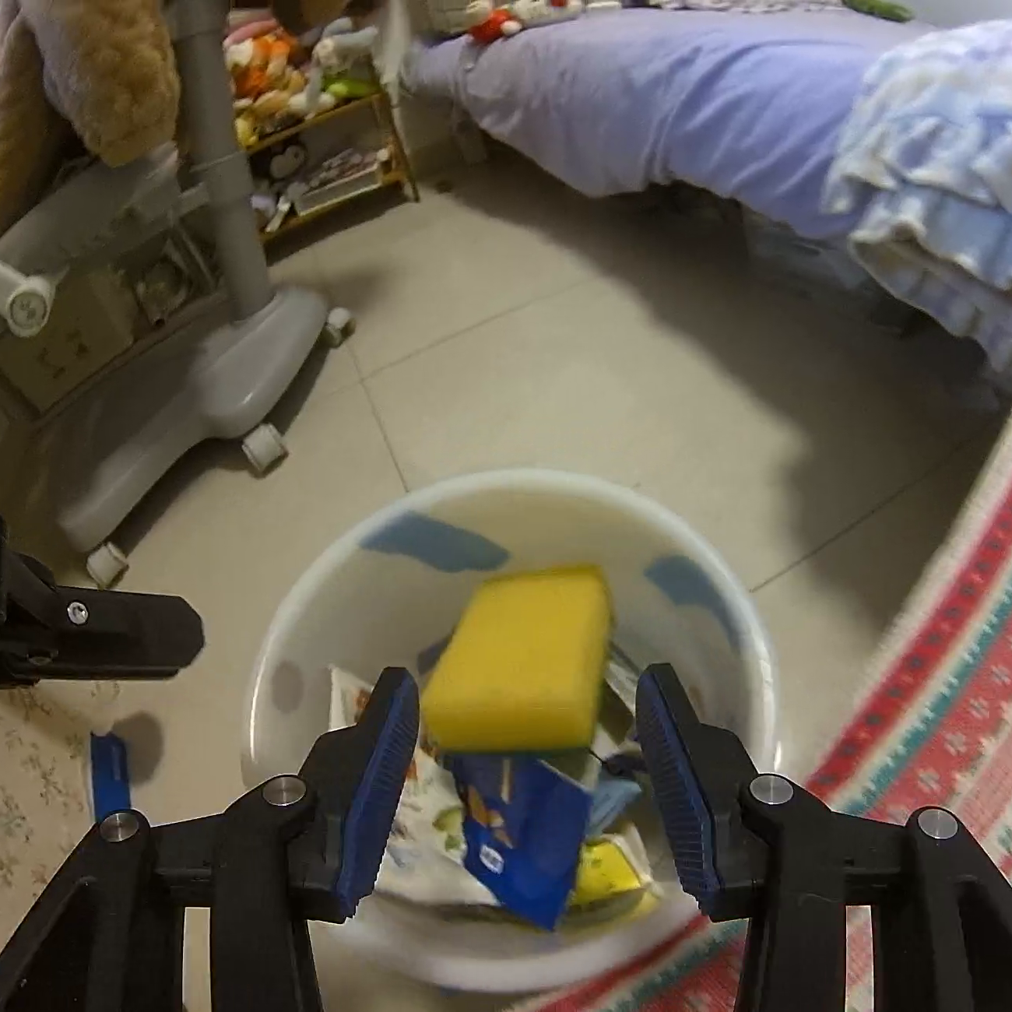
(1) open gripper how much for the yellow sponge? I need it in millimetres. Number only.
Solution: 64
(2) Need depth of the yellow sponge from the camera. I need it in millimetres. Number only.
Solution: 197
